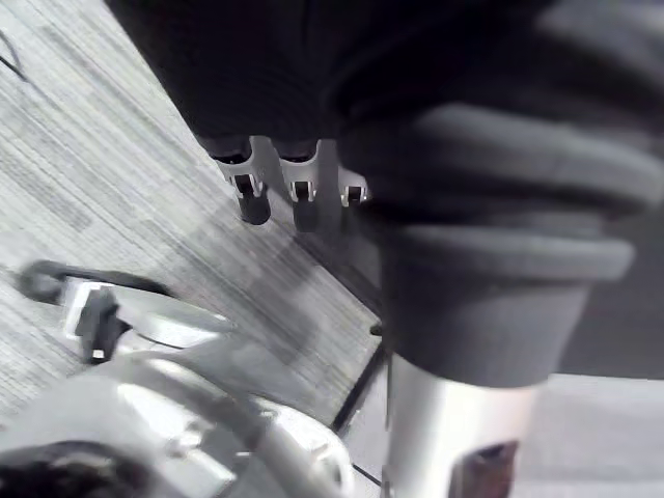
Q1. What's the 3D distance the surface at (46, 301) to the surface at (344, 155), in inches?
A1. I get 23.2 inches.

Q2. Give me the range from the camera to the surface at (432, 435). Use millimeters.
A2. The surface at (432, 435) sits about 66 millimeters away.

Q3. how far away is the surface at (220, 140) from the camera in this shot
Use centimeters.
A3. 9.9 centimeters or so.

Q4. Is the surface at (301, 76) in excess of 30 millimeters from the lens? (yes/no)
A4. Yes

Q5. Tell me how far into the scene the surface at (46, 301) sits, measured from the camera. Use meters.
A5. Somewhere near 0.456 meters.

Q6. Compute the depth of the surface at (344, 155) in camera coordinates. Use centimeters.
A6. I'd estimate 6.7 centimeters.

